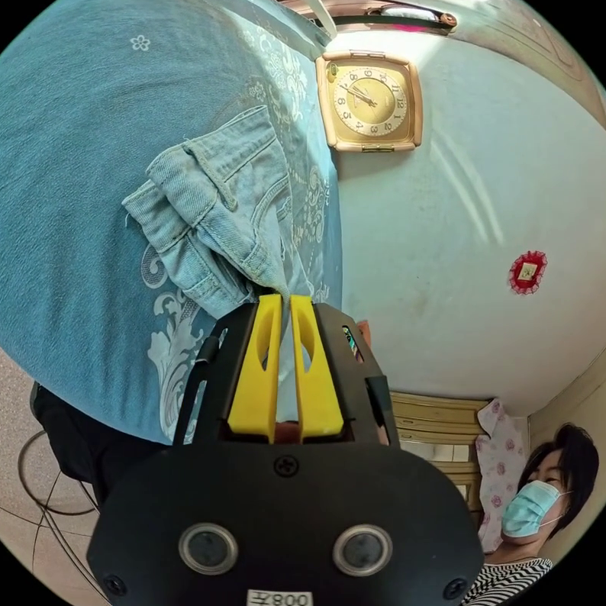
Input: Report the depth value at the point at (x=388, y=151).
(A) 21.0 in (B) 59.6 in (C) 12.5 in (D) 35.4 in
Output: D
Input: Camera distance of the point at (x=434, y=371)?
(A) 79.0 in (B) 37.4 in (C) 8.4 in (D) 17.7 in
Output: A
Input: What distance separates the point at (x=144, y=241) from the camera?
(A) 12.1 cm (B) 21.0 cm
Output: B
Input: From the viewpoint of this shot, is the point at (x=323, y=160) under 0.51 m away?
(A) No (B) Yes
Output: A
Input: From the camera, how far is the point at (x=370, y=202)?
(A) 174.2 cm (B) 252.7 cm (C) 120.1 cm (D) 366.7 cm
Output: C
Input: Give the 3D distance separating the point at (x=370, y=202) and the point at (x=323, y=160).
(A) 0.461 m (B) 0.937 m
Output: A
